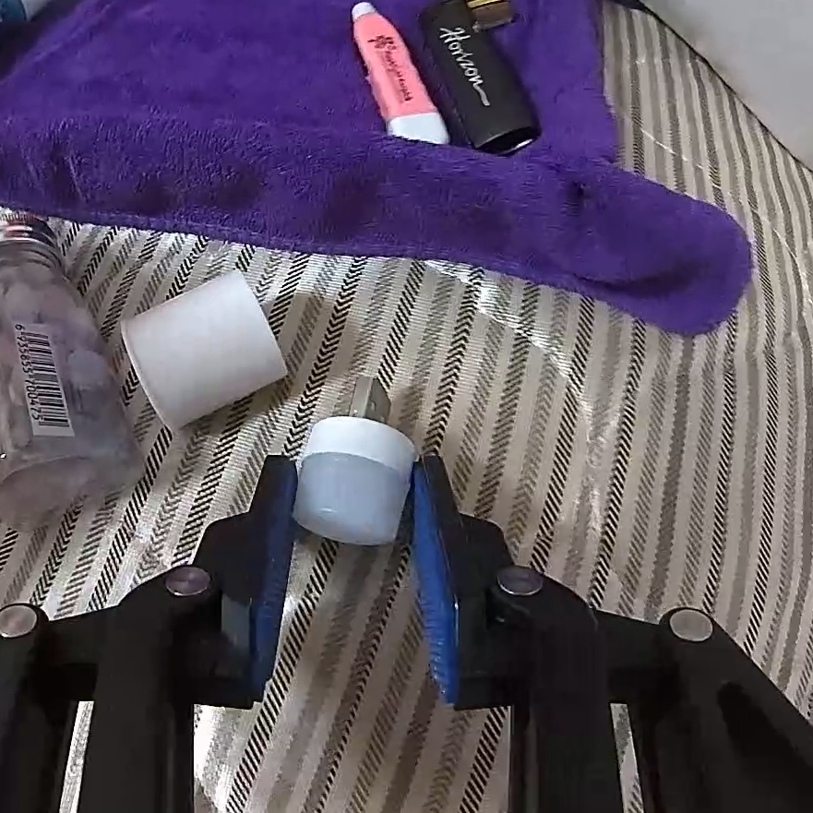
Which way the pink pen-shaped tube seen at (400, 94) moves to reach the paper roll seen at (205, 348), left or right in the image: left.
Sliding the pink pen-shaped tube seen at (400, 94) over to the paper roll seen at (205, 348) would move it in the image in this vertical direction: down.
